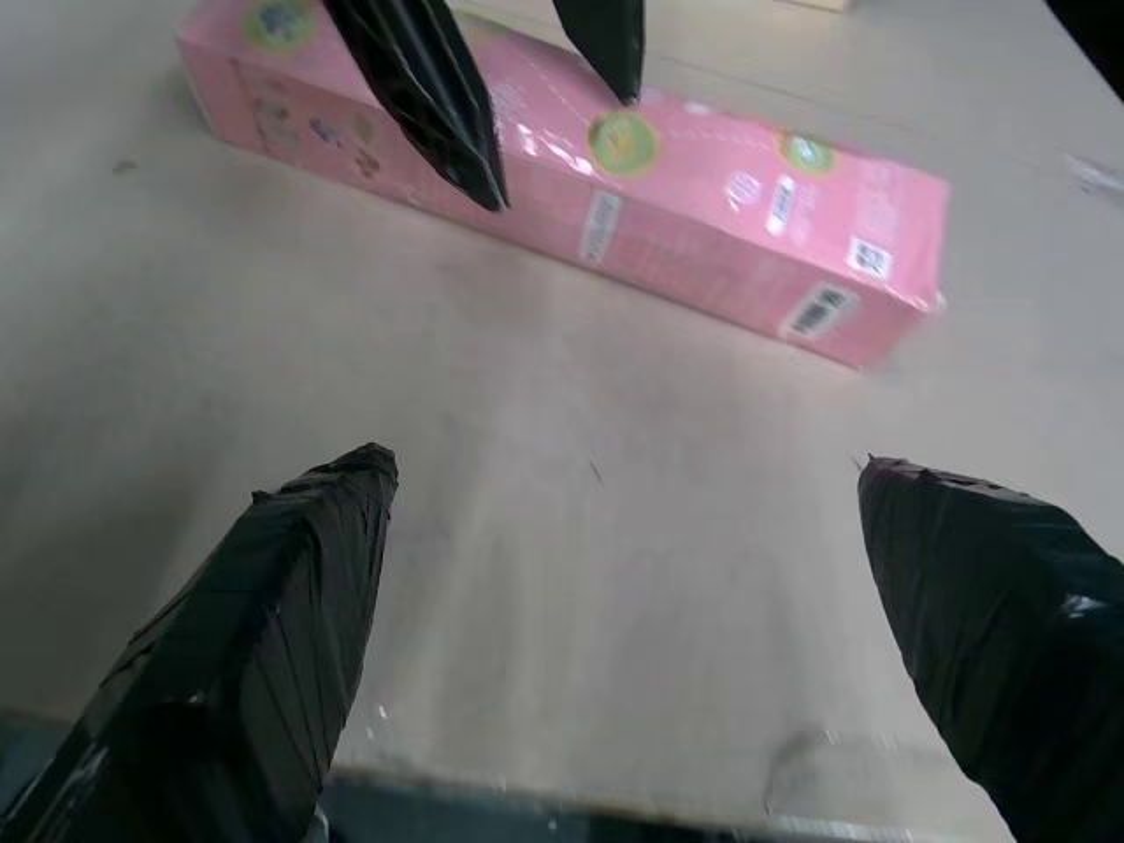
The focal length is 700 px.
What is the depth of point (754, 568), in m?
0.190
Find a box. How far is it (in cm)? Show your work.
Pixel: (703, 229)
Edges: (530, 248), (593, 73)
Apparent span = √((593 − 530)² + (248 − 73)²) = 186 px
Physical span ≈ 5.6 cm
Depth = focal length × physical span / apparent span = 700 × 5.6 / 186 = 21.1 cm
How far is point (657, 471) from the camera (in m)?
0.202
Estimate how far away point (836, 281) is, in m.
0.204
